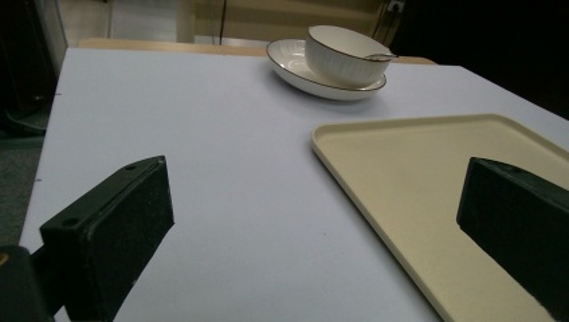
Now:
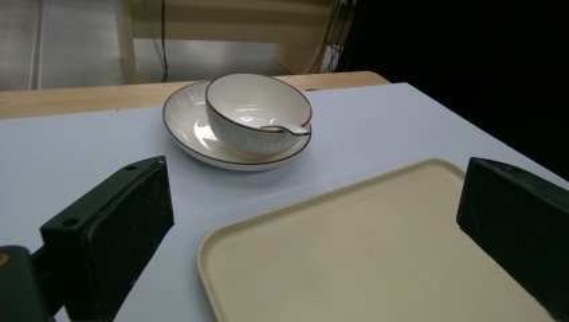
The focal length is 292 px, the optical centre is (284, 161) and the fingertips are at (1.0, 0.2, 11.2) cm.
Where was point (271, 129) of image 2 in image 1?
[364, 57]
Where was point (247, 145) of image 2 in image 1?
[342, 71]
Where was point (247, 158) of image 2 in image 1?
[339, 86]
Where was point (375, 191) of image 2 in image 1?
[441, 128]
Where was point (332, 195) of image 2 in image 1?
[407, 123]
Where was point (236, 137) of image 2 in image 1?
[334, 64]
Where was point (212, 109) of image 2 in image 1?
[315, 41]
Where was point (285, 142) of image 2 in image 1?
[371, 74]
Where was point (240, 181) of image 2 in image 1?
[329, 108]
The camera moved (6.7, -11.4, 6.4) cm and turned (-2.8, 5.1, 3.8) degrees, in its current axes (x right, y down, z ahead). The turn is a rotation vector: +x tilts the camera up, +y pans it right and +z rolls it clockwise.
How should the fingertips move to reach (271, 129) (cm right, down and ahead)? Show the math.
Same point in image 1: (364, 57)
Lens distortion: small
With the camera's turn undone = (364, 57) rotated by (2.8, -5.1, -3.8) degrees = (330, 39)
Parallax in y = 39 - 129 = -90 px
Pixels from centre = 39 - 161 = -122 px
Depth = (focal length * move down - pixels from centre * move ahead) / parallax = (292 * (-11.4) - (-122) * 6.4) / (-90) = (-3328.8 - (-780.8)) / (-90) = -2548 / (-90) = 28.3 cm
Right of the camera = (x - centre x) * depth / focal length = (271 - 284) * 28.3 / 292 = -1.3 cm
Down from the camera = (y - centre y) * depth / focal length = (129 - 161) * 28.3 / 292 = -3.1 cm
From the fingertips = (right, down, depth) - fingertips = (-1.3, -3.1, 28.3) - (1.0, 0.2, 11.2) = (-2.3, -3.3, 17.1) cm
Would the fingertips close on that exact spot? no
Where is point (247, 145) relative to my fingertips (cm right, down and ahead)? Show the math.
Same point in image 1: (342, 71)
Lens distortion: small
With the camera's turn undone = (342, 71) rotated by (2.8, -5.1, -3.8) degrees = (310, 54)
Parallax in y = 54 - 145 = -91 px
Pixels from centre = 54 - 161 = -107 px
Depth = (focal length * move down - pixels from centre * move ahead) / parallax = (292 * (-11.4) - (-107) * 6.4) / (-91) = (-3328.8 - (-684.8)) / (-91) = -2644 / (-91) = 29.1 cm
Right of the camera = (x - centre x) * depth / focal length = (247 - 284) * 29.1 / 292 = -3.7 cm
Down from the camera = (y - centre y) * depth / focal length = (145 - 161) * 29.1 / 292 = -1.6 cm
From the fingertips = (right, down, depth) - fingertips = (-3.7, -1.6, 29.1) - (1.0, 0.2, 11.2) = (-4.7, -1.8, 17.9) cm
Would the fingertips close on that exact spot? no
